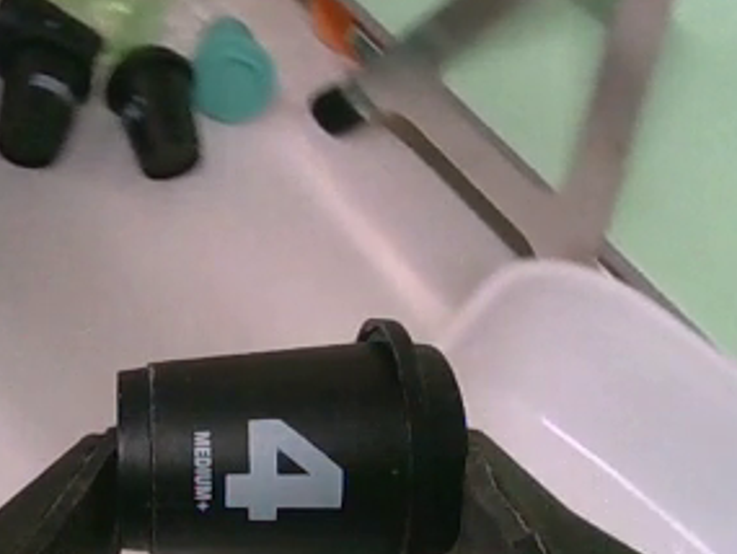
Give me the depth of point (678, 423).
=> ~0.356m
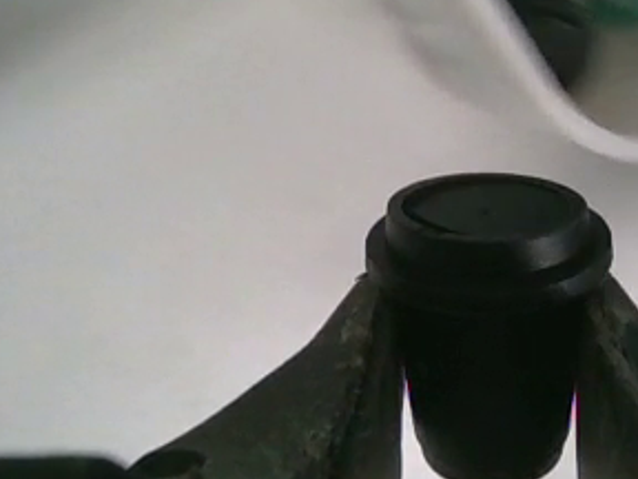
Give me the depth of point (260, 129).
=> ~0.249m
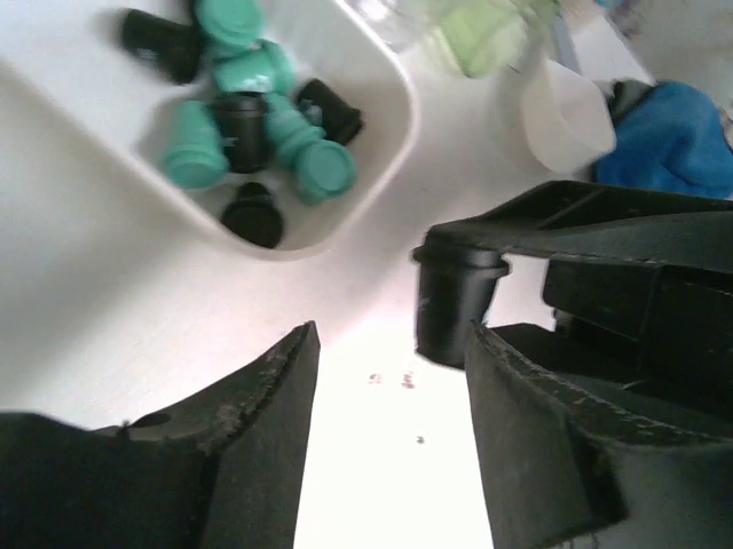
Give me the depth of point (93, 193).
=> ~0.252m
